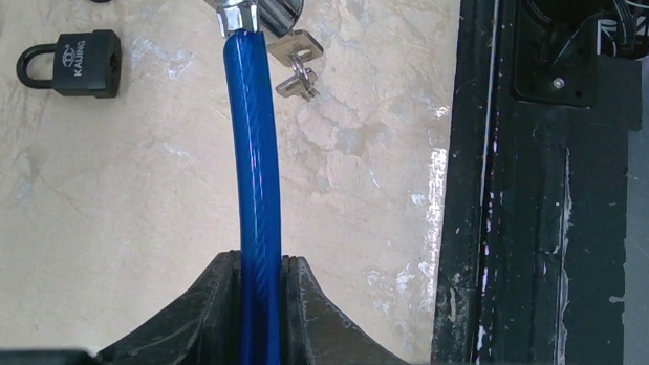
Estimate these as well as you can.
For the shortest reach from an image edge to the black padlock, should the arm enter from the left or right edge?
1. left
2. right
1.
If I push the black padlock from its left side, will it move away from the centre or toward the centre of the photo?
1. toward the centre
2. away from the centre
1.
